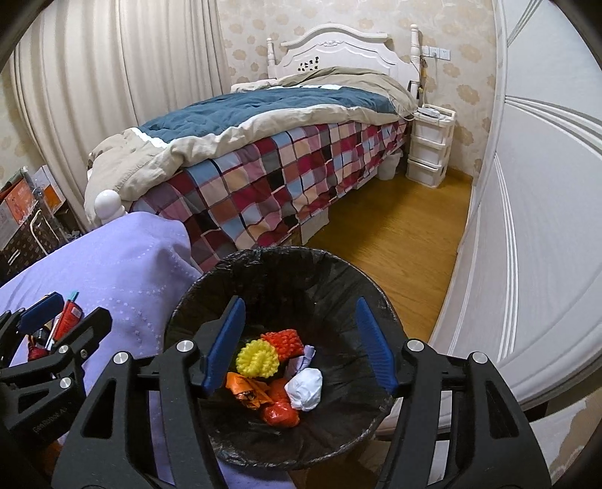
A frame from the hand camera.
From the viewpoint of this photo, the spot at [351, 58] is 1457 mm away.
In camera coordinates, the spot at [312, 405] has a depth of 243 mm.
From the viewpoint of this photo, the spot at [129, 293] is 194 mm away.
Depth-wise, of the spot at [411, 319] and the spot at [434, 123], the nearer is the spot at [411, 319].
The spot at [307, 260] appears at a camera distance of 313 mm.
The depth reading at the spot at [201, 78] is 1667 mm.
